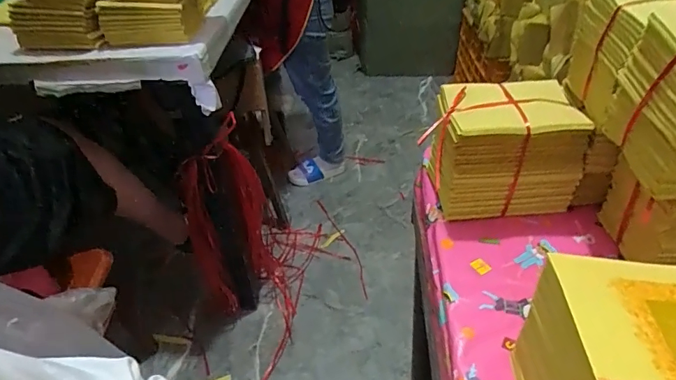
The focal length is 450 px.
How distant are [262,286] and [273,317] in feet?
0.364

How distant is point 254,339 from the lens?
1.304 metres

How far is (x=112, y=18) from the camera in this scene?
955mm

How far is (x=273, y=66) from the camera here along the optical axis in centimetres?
146.5

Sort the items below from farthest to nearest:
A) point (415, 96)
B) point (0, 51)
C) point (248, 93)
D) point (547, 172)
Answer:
point (415, 96)
point (248, 93)
point (0, 51)
point (547, 172)

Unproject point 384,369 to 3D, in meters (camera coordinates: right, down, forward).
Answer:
(0.128, 0.495, 1.252)

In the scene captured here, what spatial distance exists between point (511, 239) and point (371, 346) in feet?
2.781

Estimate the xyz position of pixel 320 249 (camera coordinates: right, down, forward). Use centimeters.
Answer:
(-6.1, 20.3, 156.6)

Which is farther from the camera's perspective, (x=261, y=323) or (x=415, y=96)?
(x=415, y=96)

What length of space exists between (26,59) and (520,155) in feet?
3.226

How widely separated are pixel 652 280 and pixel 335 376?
0.998 m

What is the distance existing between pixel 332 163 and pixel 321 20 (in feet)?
2.025

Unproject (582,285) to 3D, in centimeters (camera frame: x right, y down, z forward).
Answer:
(18.7, 7.3, 34.9)

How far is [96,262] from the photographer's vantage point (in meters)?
1.067

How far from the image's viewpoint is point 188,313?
138.1cm

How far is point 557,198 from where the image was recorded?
590 millimetres

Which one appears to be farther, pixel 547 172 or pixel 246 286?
pixel 246 286

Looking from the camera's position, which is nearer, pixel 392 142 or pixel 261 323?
pixel 261 323

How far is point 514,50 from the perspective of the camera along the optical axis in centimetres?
159.2

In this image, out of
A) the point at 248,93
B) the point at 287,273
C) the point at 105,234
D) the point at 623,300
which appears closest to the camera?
the point at 623,300

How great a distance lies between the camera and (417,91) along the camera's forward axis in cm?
224.1

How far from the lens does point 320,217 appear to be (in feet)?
5.611

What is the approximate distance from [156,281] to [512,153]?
1.089m
